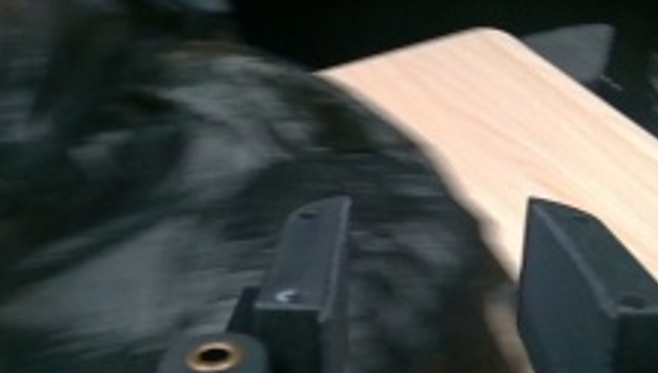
Taking depth into account, point (19, 19) and point (437, 58) are 459mm apart.
The real-world distance between point (10, 28) and point (518, 215) is approximately 340mm.
Point (286, 266) appears at a camera distance of 86mm.
Point (518, 215) is at a depth of 460mm.
The picture puts point (313, 284) at a depth of 80mm.
Between point (437, 58) and point (19, 19), the nearer to the camera turns out to be point (19, 19).
